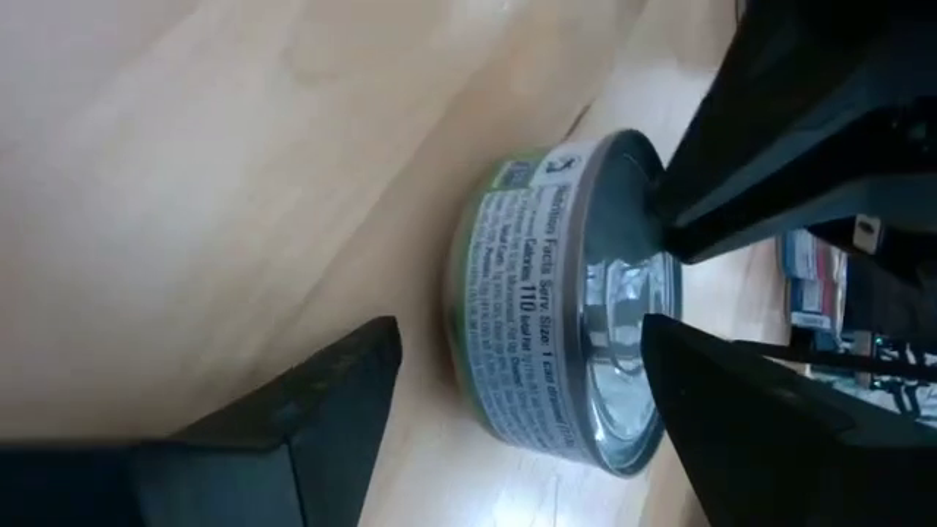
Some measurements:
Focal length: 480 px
Operator: what depth is the green-edged white printed label at (516, 264) at
Tell me briefly.
Robot: It's about 10cm away.
Operator: how far left right up down to get on the green-labelled tuna tin at (561, 275)
Tell me briefly.
Robot: Adjust 1cm to the right and 2cm up.
